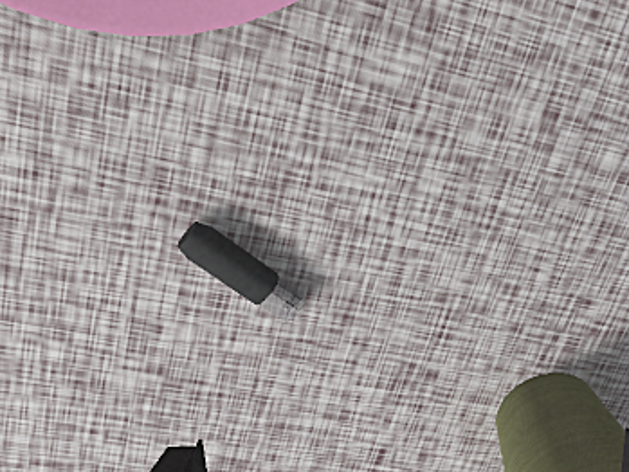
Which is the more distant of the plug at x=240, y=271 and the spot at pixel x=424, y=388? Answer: The spot at pixel x=424, y=388
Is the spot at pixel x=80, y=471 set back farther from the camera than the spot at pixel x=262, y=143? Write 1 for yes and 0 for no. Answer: 1
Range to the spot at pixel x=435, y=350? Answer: 12.5 inches
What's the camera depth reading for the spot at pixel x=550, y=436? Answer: 11.3 inches
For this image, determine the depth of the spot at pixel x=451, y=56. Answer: 10.2 inches
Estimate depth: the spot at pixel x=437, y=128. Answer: 10.7 inches
